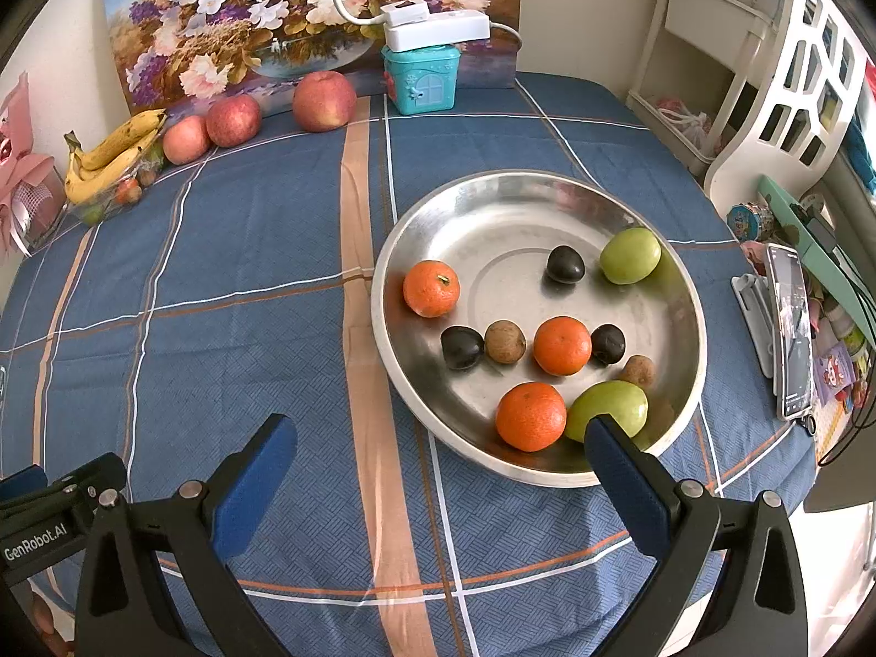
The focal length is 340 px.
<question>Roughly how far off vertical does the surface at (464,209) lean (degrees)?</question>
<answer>About 38°</answer>
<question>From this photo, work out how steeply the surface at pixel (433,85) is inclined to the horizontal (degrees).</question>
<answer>About 86°</answer>
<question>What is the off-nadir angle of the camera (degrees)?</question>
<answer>About 26°</answer>
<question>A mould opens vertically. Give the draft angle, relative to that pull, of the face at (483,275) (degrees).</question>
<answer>About 88°</answer>
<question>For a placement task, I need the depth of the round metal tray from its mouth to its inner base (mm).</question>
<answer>About 30 mm</answer>
